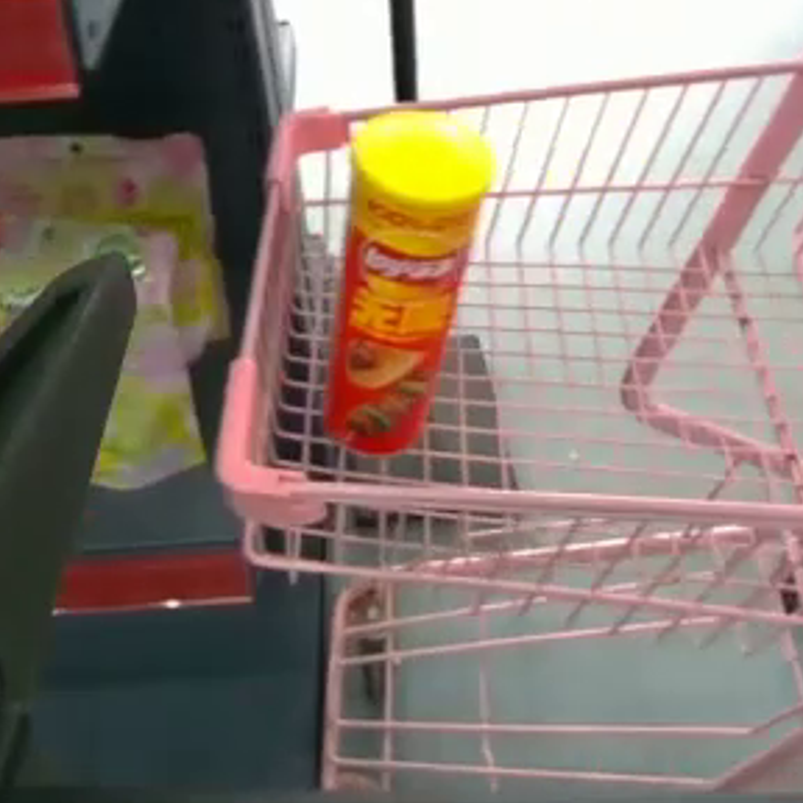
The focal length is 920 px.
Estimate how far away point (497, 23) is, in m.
2.195
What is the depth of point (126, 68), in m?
0.687
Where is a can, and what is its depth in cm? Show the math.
Position in the image: (422, 157)
Edges: (344, 277), (458, 289)
Apparent size = √((458 − 344)² + (289 − 277)²) = 115 px
True size ≈ 5.9 cm
Distance = focal length × true size ÷ apparent size = 920 × 5.9 ÷ 115 = 47.2 cm
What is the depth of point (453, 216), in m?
0.433
